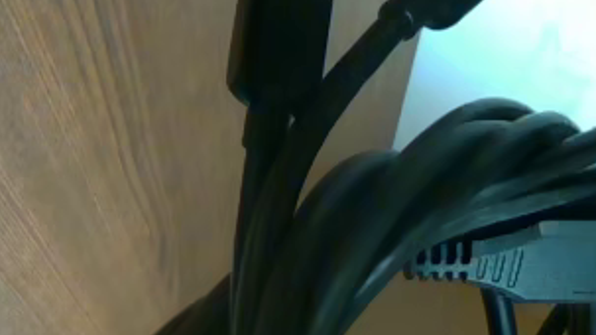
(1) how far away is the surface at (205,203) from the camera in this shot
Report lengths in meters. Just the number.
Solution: 0.549
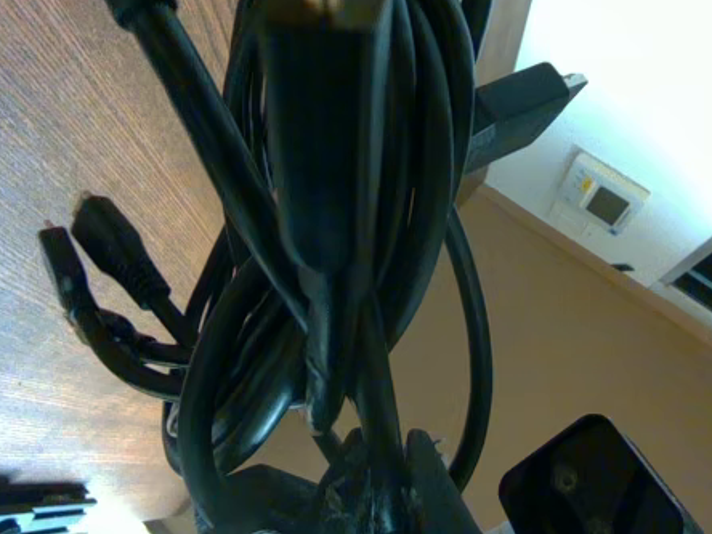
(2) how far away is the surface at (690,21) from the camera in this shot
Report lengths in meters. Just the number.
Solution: 0.515
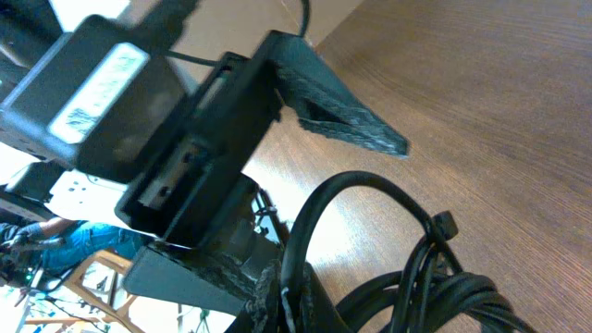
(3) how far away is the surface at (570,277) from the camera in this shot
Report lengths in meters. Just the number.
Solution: 0.273
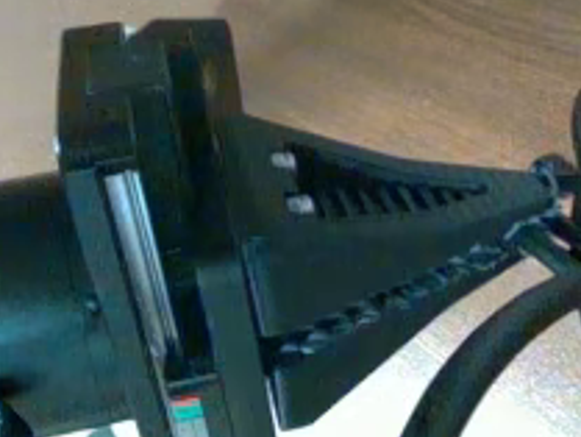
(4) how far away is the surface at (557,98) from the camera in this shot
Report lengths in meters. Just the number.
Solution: 0.490
